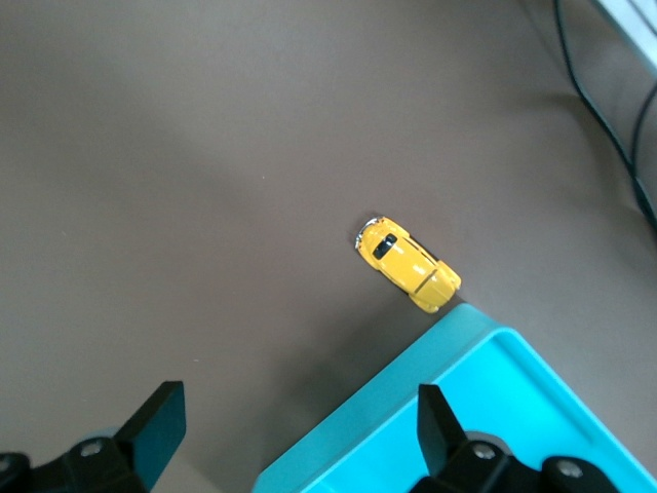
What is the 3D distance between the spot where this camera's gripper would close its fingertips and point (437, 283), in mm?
241

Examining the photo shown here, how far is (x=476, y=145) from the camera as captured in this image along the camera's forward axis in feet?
1.23

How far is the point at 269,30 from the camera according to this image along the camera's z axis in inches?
14.23

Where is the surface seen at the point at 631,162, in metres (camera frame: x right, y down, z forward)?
(0.286, -0.081, 0.374)

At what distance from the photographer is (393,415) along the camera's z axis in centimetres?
31.0

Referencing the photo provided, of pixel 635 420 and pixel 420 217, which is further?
pixel 635 420

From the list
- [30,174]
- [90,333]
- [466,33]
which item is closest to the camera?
[466,33]

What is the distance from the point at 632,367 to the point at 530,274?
15.1 cm

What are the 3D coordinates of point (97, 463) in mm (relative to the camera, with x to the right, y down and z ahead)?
(-59, 55, 100)

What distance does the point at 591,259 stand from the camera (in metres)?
0.39

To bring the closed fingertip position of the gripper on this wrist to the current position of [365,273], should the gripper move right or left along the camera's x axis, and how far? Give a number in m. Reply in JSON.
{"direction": "right", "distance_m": 0.046}

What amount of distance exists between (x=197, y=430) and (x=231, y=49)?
1.287ft

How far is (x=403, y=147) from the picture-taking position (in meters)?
0.38

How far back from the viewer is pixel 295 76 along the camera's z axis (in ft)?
1.21

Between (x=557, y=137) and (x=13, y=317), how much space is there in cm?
57.8

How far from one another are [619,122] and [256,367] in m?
0.43

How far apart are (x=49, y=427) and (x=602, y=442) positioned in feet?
1.90

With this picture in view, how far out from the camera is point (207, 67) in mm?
368

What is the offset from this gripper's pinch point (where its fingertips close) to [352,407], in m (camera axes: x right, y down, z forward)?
(0.032, 0.097, 0.226)

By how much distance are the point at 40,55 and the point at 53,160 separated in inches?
3.77

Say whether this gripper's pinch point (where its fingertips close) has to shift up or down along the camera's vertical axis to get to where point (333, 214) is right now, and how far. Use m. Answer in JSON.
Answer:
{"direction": "up", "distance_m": 0.093}

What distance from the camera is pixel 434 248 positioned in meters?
0.39

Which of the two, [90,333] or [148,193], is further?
[90,333]

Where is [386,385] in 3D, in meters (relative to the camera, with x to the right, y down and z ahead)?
(0.052, 0.128, 0.370)

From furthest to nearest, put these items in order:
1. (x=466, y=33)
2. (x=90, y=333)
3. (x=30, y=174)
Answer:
(x=90, y=333), (x=30, y=174), (x=466, y=33)

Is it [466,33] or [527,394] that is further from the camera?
[527,394]

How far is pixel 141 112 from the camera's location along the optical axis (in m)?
0.38
